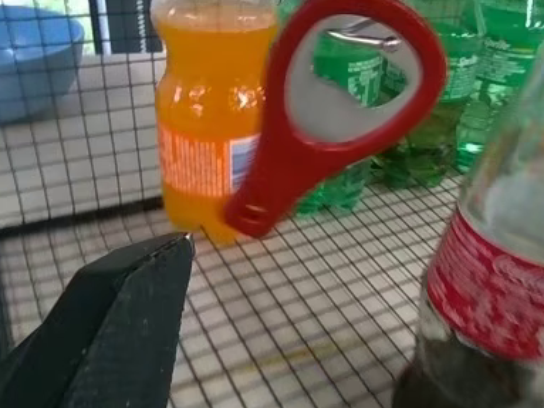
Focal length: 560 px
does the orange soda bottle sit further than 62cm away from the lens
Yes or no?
No
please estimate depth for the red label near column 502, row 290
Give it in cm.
14.7cm
